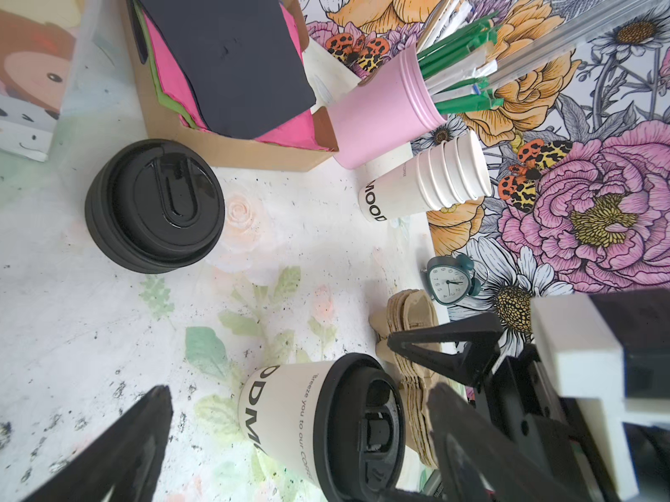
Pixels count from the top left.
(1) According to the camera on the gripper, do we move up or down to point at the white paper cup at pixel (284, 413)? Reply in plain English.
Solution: From the wrist cam's viewpoint, getting the tool on the white paper cup at pixel (284, 413) means going down.
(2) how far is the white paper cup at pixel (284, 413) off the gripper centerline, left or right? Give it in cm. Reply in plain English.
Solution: Measured left/right from the fingertips, the white paper cup at pixel (284, 413) sits 1.4 centimetres to the left.
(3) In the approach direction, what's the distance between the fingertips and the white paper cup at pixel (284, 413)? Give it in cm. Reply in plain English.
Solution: The approach depth from the fingertips to the white paper cup at pixel (284, 413) is about 6.5 centimetres.
